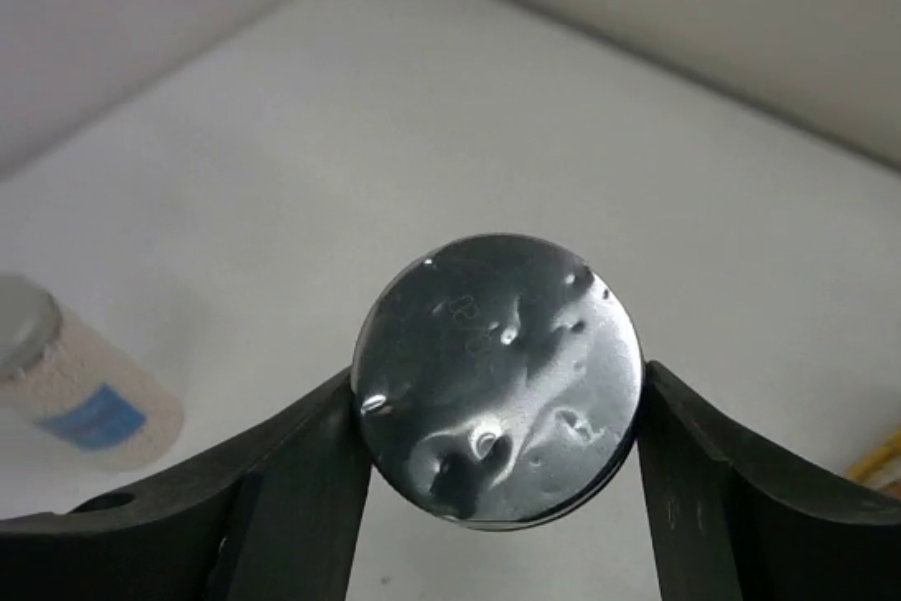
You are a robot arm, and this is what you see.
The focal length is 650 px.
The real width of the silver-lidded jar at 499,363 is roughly 5 cm.
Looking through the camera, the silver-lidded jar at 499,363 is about 12 cm away.
